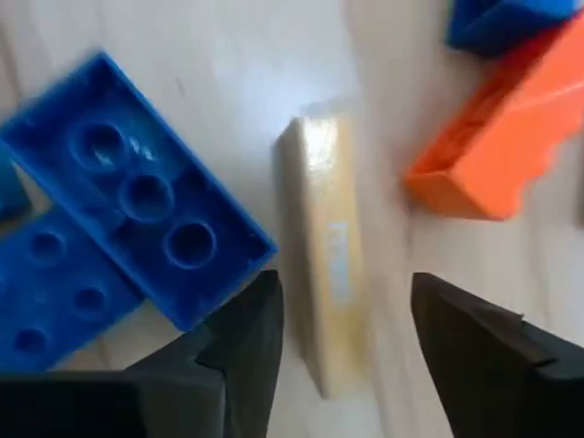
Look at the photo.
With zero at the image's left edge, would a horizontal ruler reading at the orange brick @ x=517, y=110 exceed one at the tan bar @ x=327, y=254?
yes
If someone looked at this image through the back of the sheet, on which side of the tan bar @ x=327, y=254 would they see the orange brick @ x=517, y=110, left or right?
left
